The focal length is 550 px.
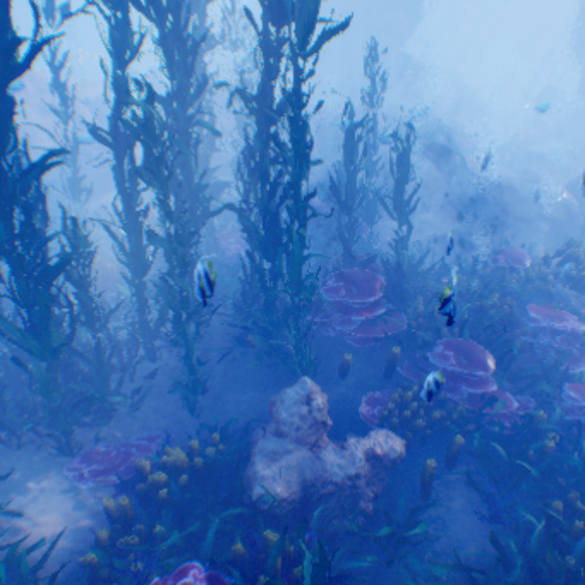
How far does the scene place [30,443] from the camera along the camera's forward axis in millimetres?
8895

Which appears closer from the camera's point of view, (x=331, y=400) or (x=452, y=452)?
(x=452, y=452)

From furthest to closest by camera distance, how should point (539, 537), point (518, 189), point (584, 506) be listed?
point (518, 189) → point (584, 506) → point (539, 537)

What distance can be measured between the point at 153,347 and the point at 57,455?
2.35 meters

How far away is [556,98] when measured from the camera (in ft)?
118

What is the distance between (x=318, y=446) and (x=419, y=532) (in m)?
1.84

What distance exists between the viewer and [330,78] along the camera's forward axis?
120ft

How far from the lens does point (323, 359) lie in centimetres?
972

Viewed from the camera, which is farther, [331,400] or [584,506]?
[331,400]

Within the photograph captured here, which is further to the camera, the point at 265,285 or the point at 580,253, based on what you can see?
the point at 580,253

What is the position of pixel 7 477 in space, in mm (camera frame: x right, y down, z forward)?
(-3898, 2569, 8200)

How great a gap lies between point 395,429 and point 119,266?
28.0ft

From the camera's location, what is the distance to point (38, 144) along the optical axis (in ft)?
71.7

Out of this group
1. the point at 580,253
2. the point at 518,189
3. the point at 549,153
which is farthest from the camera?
the point at 549,153

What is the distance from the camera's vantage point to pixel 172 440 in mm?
9149

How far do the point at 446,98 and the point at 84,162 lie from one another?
3662 cm

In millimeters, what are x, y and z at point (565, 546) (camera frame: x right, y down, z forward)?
(3468, 3201, 6669)

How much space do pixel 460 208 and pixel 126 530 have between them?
15.2 m

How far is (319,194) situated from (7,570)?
1476 cm

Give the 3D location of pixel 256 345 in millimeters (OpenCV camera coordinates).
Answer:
(-548, 888, 9423)

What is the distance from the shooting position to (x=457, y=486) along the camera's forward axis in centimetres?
800

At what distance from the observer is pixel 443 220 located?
60.4 feet

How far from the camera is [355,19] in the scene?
34.9 meters
